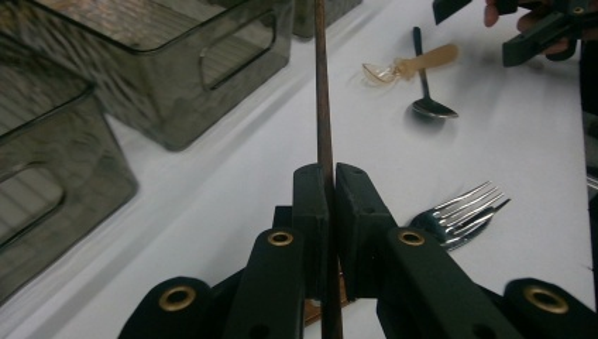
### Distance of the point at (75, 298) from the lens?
150 mm

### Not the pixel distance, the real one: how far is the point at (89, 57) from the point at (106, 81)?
16 mm

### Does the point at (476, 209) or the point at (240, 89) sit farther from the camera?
The point at (240, 89)

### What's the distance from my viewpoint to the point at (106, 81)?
192 mm

